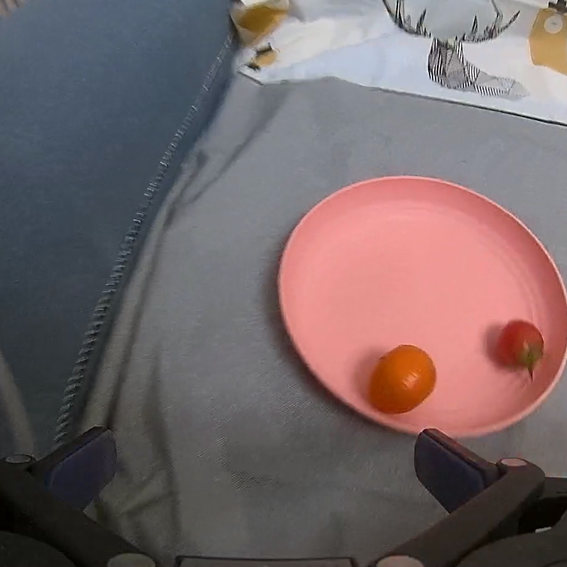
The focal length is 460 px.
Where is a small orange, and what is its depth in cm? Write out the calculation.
Pixel: (402, 378)
Edge pixels: (374, 407), (427, 353)
Size in pixels = √((427 − 374)² + (407 − 353)²) = 76 px
Real size ≈ 4.3 cm
Distance from the camera = focal length × real size ÷ size in pixels = 460 × 4.3 ÷ 76 = 26.0 cm
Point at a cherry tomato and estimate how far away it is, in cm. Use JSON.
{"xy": [519, 342], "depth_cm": 25.5}
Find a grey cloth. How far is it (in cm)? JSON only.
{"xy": [256, 255], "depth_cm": 32.3}
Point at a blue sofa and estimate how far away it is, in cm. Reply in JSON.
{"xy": [46, 119], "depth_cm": 22.2}
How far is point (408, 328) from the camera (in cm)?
28.9
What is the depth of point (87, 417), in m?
0.249
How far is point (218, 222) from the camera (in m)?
0.339
